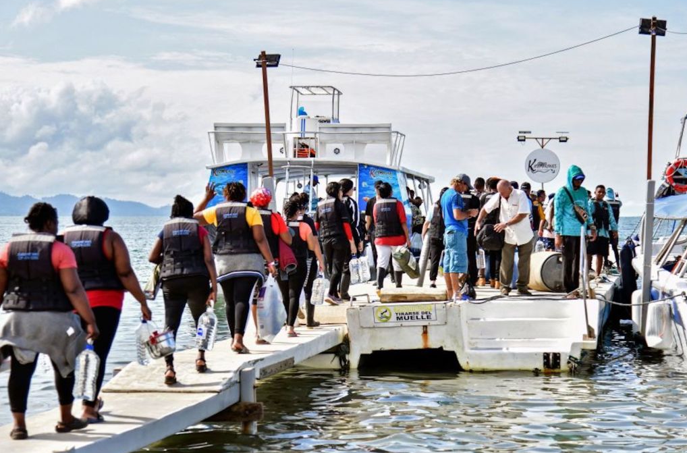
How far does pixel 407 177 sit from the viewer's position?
92.0 feet

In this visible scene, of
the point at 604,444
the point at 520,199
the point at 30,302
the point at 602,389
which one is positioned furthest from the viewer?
the point at 520,199

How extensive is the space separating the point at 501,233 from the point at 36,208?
8437mm

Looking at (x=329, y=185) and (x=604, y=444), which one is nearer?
(x=604, y=444)

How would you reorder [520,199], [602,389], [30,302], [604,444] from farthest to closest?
[520,199]
[602,389]
[604,444]
[30,302]

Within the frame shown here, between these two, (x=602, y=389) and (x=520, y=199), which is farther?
(x=520, y=199)

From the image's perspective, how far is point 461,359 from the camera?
39.7ft

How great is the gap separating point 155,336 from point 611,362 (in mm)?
7515

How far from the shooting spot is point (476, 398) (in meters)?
10.7

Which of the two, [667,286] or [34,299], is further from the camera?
[667,286]

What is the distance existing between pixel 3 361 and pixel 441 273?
13.0m

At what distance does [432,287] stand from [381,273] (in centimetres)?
102

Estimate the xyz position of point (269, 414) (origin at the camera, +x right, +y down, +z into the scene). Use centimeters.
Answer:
(-72, 184, 1023)

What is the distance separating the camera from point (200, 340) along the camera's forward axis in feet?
29.0

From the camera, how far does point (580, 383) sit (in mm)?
11570

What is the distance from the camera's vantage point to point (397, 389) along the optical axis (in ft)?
37.4

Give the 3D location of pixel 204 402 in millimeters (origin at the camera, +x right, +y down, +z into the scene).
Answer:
(-1068, 1351, 8050)

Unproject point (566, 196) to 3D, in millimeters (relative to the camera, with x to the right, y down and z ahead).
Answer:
(2929, -390, 13785)

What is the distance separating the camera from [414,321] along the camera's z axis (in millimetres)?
12026

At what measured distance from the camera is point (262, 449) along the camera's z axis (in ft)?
28.3

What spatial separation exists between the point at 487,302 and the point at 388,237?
223cm

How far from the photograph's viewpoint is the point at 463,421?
9.64 metres

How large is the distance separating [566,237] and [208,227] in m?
11.4
